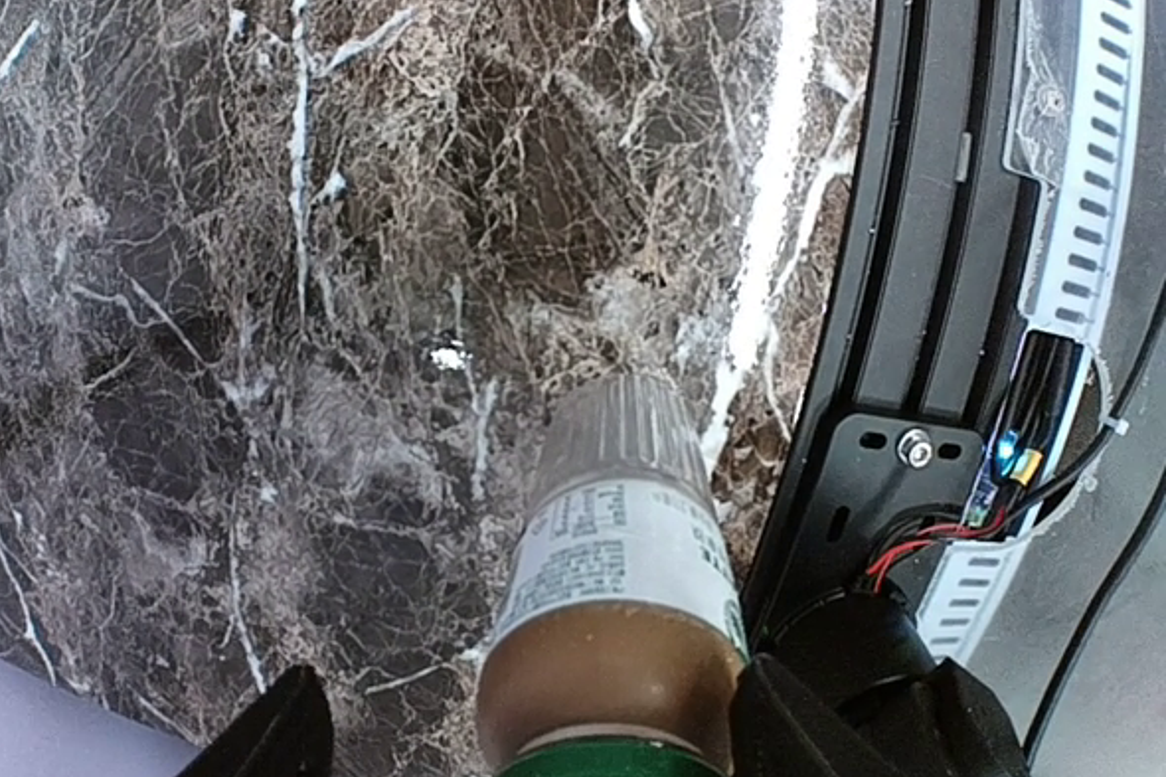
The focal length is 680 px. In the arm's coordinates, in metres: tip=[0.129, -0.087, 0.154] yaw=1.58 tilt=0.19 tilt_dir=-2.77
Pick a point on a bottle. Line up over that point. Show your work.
Bottle: at (615, 661)
Going straight down, the gripper lands at: (539, 623)
Offset right in the image ≈ 0.013 m
Offset up in the image ≈ -0.001 m
Image right, in the arm's axes = (cos(yaw), sin(yaw)) = (cos(1.58), sin(1.58)) = (-0.009, 1.000)
Image up, in the arm's axes = (-sin(yaw), cos(yaw)) = (-1.000, -0.009)
Move = offset right · image right + offset up · image up = 0.013 · (-0.009, 1.000) + (-0.001) · (-1.000, -0.009) = (0.001, 0.013) m
Target = tip + move = (0.129, -0.087) + (0.001, 0.013) = (0.130, -0.074) m
Distance to move = √(0.001² + 0.013²) = 0.013 m
Lined up before the move (within 0.02 m)? 0.013 < 0.02, so yes
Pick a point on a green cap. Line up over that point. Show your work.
Green cap: at (601, 772)
Going straight down, the gripper lands at: (539, 623)
Offset right in the image ≈ 0.010 m
Offset up in the image ≈ -0.004 m
Image right, in the arm's axes = (cos(yaw), sin(yaw)) = (cos(1.58), sin(1.58)) = (-0.009, 1.000)
Image up, in the arm's axes = (-sin(yaw), cos(yaw)) = (-1.000, -0.009)
Move = offset right · image right + offset up · image up = 0.010 · (-0.009, 1.000) + (-0.004) · (-1.000, -0.009) = (0.004, 0.010) m
Target = tip + move = (0.129, -0.087) + (0.004, 0.010) = (0.133, -0.077) m
Distance to move = √(0.004² + 0.010²) = 0.011 m
Lined up before the move (within 0.02 m)? 0.011 < 0.02, so yes
